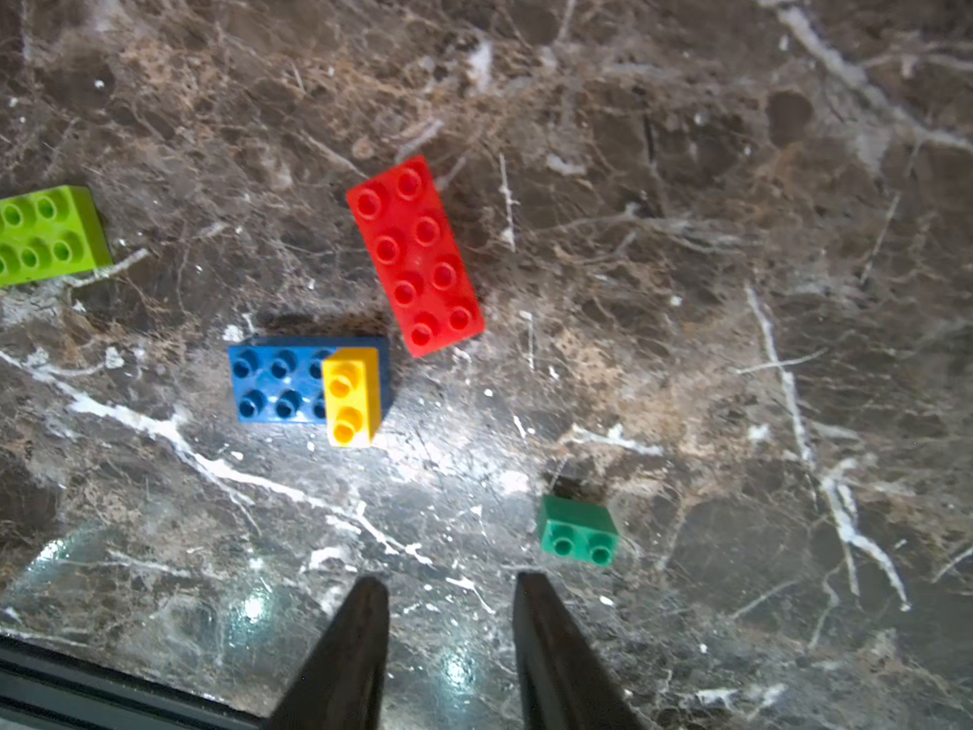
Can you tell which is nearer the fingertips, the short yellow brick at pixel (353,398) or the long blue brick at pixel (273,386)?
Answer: The short yellow brick is the nearer one.
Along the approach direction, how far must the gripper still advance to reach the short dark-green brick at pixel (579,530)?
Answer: The short dark-green brick at pixel (579,530): 0.068 m.
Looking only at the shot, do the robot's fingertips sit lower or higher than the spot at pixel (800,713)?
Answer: The robot's fingertips are higher in the shot.
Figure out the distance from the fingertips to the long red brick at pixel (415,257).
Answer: approx 0.107 m
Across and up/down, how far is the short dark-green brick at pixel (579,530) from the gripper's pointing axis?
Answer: The gripper should go 0.055 m to the right and 0.053 m down.
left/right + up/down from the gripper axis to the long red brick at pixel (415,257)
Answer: In the tool frame, pointing the fingers straight at the long red brick at pixel (415,257) calls for a shift of 0.015 m to the left and 0.052 m up.
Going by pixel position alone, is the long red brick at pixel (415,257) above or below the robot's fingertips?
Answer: In the image, the long red brick at pixel (415,257) is above the robot's fingertips.
